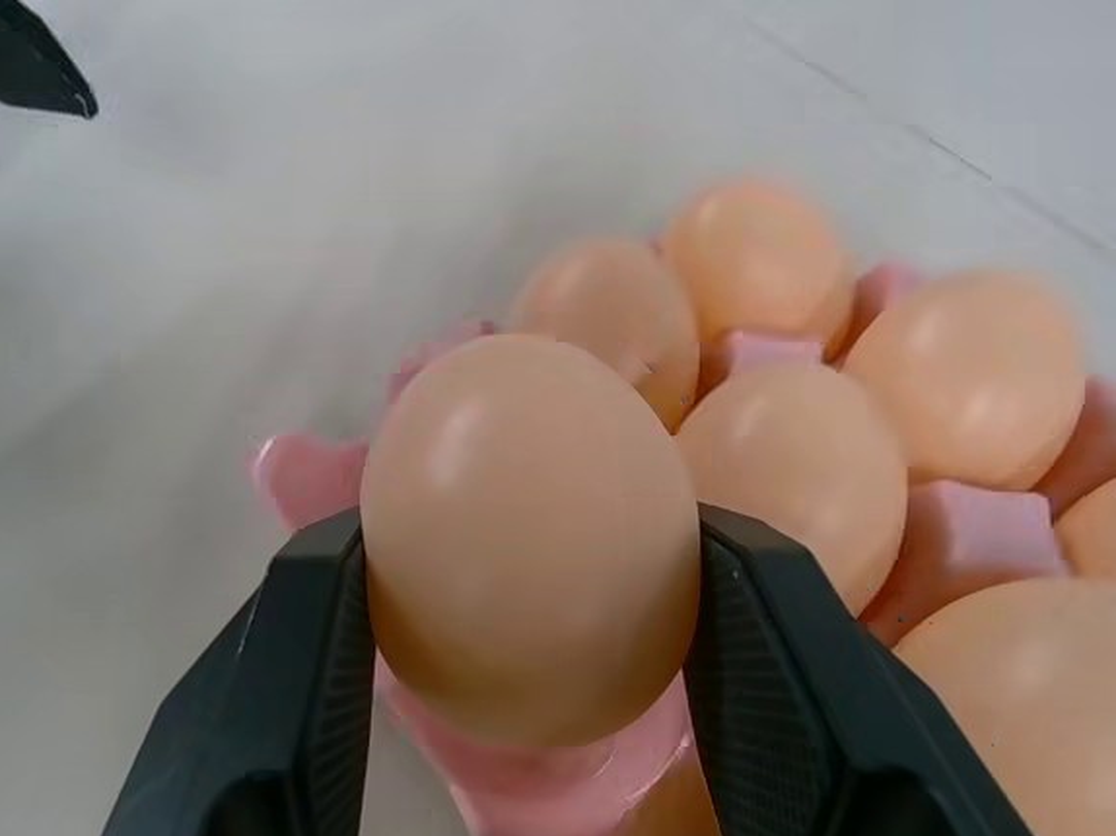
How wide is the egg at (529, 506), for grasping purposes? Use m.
0.036 m.
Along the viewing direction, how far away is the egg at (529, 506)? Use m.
0.076 m.
